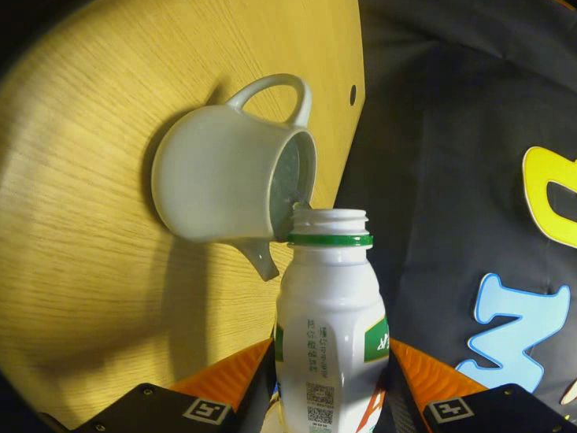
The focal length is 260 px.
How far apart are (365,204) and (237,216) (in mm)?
550

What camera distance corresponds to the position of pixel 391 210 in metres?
0.567

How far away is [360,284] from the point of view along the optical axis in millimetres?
99

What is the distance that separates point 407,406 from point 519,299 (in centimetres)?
55.7

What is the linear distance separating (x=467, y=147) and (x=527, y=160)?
0.645ft

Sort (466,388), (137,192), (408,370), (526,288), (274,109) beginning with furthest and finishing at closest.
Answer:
(526,288) → (274,109) → (137,192) → (408,370) → (466,388)

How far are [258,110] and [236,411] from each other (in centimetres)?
24.6

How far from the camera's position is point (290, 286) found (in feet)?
0.345

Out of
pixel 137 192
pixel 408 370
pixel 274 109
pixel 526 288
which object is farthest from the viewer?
pixel 526 288

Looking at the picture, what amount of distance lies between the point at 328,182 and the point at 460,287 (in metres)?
0.394

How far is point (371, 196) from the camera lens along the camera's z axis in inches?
24.03

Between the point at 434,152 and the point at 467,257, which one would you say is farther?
the point at 434,152

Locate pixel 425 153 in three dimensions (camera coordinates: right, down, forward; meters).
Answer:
(0.377, -0.212, 0.612)

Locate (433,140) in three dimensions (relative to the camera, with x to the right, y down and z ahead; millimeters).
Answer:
(413, -265, 619)

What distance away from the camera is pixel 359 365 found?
3.51 inches

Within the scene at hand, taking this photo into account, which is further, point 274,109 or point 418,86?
point 418,86

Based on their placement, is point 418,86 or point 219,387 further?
point 418,86

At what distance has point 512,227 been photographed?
0.413 meters

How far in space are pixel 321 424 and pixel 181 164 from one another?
16.3 cm

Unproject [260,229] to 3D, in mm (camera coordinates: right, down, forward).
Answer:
(-12, 6, 105)

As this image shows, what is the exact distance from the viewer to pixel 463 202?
0.496 metres

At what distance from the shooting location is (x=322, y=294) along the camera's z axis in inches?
3.83

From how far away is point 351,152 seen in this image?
0.683 m
